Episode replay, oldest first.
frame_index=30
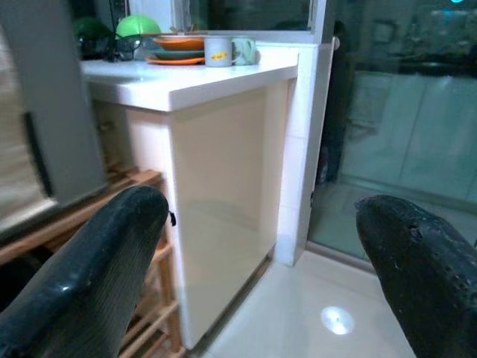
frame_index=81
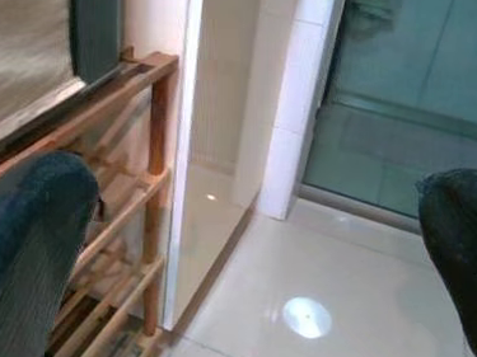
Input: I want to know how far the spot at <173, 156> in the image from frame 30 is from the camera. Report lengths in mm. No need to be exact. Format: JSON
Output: {"estimate_mm": 579}
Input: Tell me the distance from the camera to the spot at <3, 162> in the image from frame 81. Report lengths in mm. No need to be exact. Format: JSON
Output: {"estimate_mm": 434}
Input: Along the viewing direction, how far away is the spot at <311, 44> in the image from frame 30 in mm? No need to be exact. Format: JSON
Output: {"estimate_mm": 854}
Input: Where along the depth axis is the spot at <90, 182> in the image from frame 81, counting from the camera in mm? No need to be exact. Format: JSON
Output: {"estimate_mm": 97}
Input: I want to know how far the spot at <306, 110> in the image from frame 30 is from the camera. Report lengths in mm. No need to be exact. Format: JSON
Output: {"estimate_mm": 913}
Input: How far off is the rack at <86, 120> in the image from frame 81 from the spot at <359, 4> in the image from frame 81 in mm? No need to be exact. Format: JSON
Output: {"estimate_mm": 853}
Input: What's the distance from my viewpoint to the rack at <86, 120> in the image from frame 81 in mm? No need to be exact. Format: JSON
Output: {"estimate_mm": 522}
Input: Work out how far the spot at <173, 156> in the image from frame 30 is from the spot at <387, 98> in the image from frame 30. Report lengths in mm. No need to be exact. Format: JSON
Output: {"estimate_mm": 739}
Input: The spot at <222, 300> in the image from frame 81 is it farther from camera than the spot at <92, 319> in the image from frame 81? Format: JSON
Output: {"estimate": true}
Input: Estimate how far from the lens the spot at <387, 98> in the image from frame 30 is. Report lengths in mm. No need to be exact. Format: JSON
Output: {"estimate_mm": 957}
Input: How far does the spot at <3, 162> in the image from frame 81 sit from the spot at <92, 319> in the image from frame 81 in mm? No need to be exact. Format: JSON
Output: {"estimate_mm": 371}
